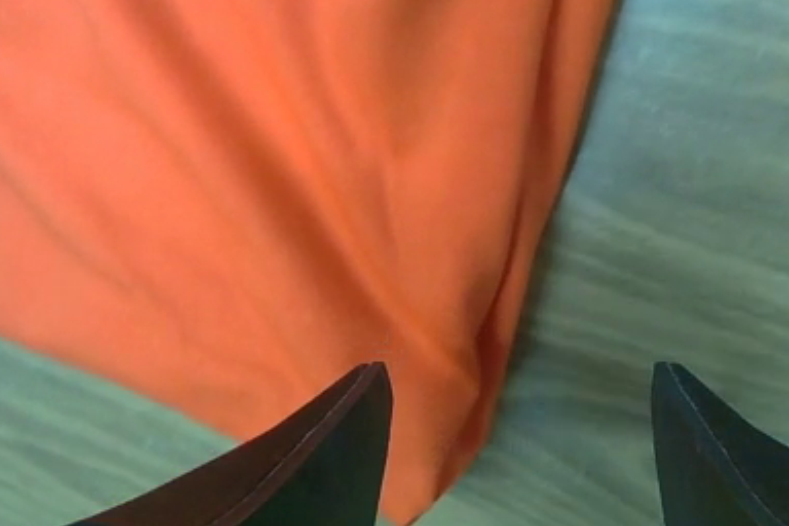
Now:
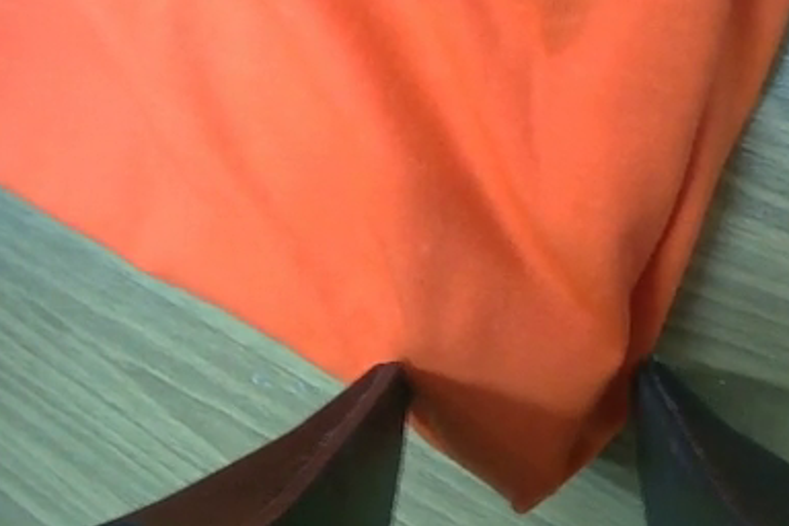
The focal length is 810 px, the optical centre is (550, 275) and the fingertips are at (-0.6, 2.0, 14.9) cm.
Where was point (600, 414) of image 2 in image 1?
[462, 441]
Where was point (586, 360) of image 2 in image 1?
[449, 398]
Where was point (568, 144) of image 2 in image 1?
[418, 228]
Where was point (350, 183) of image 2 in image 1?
[234, 266]
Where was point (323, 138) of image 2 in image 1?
[208, 229]
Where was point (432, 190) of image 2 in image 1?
[308, 268]
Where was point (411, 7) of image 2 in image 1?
[281, 119]
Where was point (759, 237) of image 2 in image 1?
[574, 288]
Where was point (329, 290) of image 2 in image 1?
[216, 357]
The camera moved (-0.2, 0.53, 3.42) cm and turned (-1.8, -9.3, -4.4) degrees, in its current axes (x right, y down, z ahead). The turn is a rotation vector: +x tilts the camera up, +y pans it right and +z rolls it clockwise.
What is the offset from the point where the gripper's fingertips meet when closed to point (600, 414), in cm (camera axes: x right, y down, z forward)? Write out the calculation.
Same point in image 1: (462, 441)
Lens distortion: small, but there's too little parallax to triangulate reliably
Depth ≈ 15.0 cm
Right of the camera = (x - centre x) * depth / focal length = (600 - 550) * 15.0 / 810 = 0.9 cm
Down from the camera = (y - centre y) * depth / focal length = (414 - 275) * 15.0 / 810 = 2.6 cm
From the fingertips = (right, down, depth) - fingertips = (0.9, 2.6, 15.0) - (-0.6, 2.0, 14.9) = (1.5, 0.6, 0.1) cm
Between the fingers? yes
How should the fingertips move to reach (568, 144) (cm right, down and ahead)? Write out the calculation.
Same point in image 1: (418, 228)
Lens distortion: small
Without the rotation = (418, 228) rotated by (1.8, 9.3, 4.4) degrees = (555, 198)
Parallax in y = 198 - 144 = 54 px
Pixels from centre = 198 - 275 = -77 px
Depth = (focal length * move down - pixels from centre * move ahead) / parallax = (810 * 0.53 - (-77) * 3.42) / 54 = (429.3 - (-263.34)) / 54 = 692.64 / 54 = 12.8 cm
Right of the camera = (x - centre x) * depth / focal length = (568 - 550) * 12.8 / 810 = 0.3 cm
Down from the camera = (y - centre y) * depth / focal length = (144 - 275) * 12.8 / 810 = -2.1 cm
From the fingertips = (right, down, depth) - fingertips = (0.3, -2.1, 12.8) - (-0.6, 2.0, 14.9) = (0.9, -4.1, -2.1) cm
Between the fingers? no
